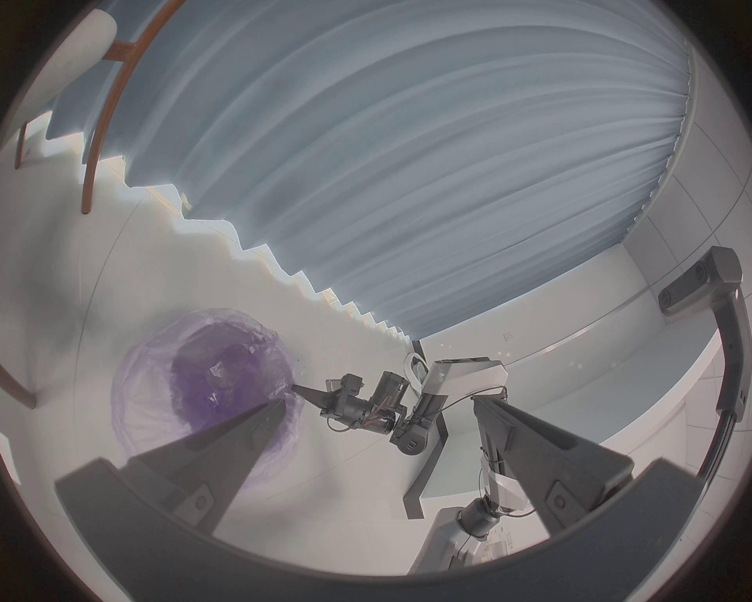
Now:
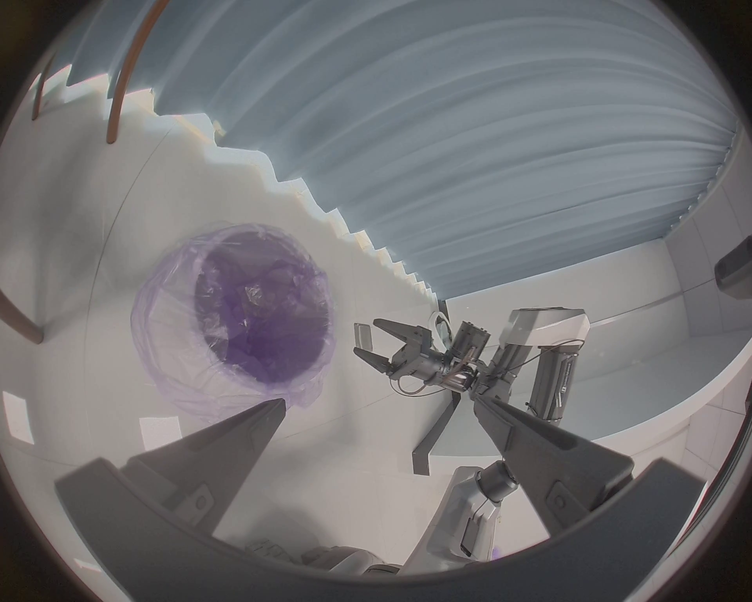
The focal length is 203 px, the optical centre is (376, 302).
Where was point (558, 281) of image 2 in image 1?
[524, 306]
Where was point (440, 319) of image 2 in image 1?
[415, 359]
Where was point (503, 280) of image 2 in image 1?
[472, 314]
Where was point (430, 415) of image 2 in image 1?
[417, 458]
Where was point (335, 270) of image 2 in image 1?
[302, 330]
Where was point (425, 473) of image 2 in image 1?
[419, 516]
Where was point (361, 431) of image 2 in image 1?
[344, 485]
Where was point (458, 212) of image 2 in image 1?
[415, 262]
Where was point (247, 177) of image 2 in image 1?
[214, 247]
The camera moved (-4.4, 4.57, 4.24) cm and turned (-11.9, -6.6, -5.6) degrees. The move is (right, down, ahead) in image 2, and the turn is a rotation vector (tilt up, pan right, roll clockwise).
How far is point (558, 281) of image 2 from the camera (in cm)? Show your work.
Match in image 1: (524, 306)
Lens distortion: too large to triangulate
Depth by eye ≈ 144.4 cm
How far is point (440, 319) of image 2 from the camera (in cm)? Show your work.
Match in image 1: (415, 359)
Lens distortion: small
Without the rotation = (415, 359) rotated by (11.9, 6.6, 5.6) degrees = (434, 321)
Shift in x = 434 - 440 = -6 px, too small to triangulate
Depth by eye ≈ 177.0 cm
